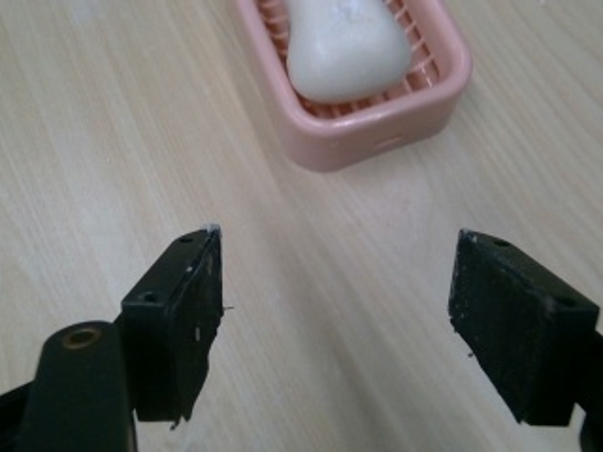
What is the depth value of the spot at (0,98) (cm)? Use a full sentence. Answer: As far as I can tell, the spot at (0,98) is 20.5 cm from the camera.
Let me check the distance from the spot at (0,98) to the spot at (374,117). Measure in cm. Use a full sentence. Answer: Taking depth into account, the spot at (0,98) and the spot at (374,117) are 18.8 cm apart.
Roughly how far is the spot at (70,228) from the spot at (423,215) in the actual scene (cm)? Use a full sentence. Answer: The distance from the spot at (70,228) to the spot at (423,215) is 16.2 cm.
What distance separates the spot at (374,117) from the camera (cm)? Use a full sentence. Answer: The range from the camera to the spot at (374,117) is 16.6 cm.
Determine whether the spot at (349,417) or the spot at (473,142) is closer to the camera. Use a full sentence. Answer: In this photo, of the spot at (349,417) and the spot at (473,142), the one closer to the camera is the spot at (349,417).
